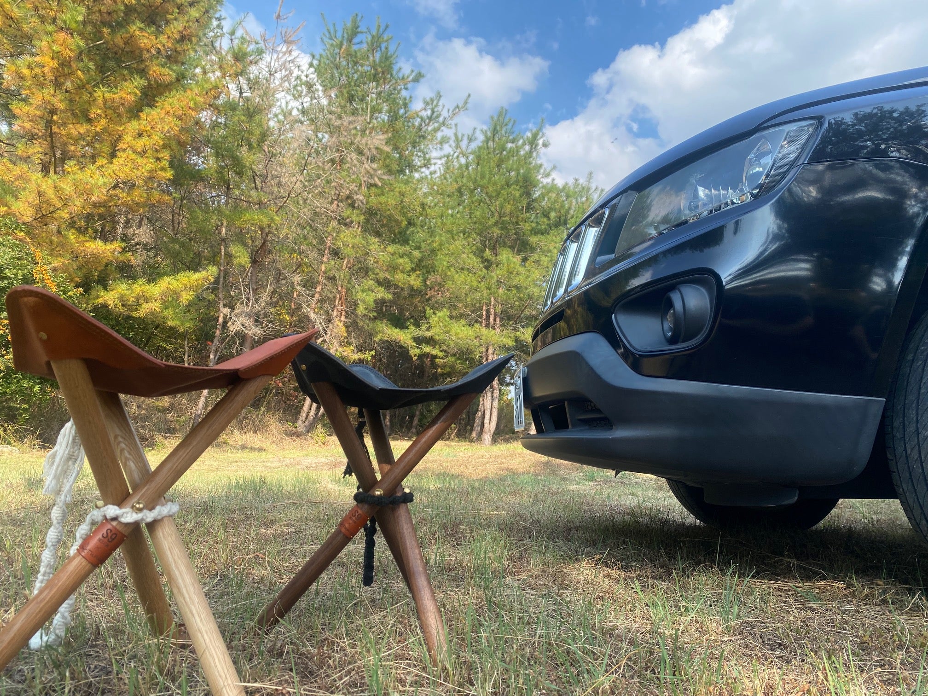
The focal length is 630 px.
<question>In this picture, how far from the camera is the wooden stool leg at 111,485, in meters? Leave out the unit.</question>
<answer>0.72</answer>
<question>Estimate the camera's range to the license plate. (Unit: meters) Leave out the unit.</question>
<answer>1.59</answer>
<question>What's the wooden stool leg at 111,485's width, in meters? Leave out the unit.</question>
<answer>0.03</answer>
